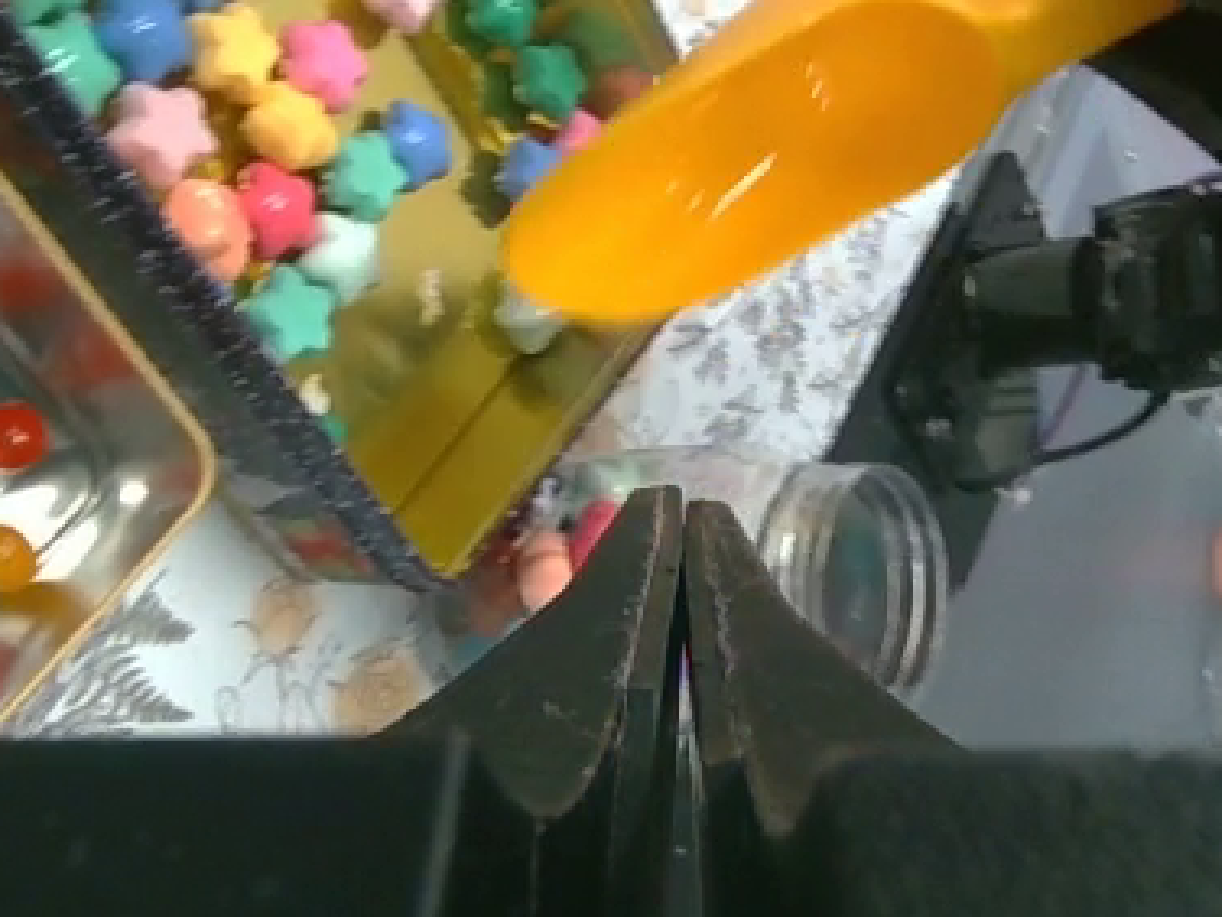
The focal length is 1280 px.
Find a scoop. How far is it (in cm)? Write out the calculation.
Position in the image: (859, 79)
Edge pixels: (747, 7), (886, 203)
Size in pixels = √((886 - 747)² + (203 - 7)²) = 240 px
Physical size ≈ 5.5 cm
Distance = focal length × physical size / size in pixels = 1280 × 5.5 / 240 = 29.3 cm
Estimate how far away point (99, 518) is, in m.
0.272
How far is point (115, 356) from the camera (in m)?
0.240
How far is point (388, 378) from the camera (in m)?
0.345
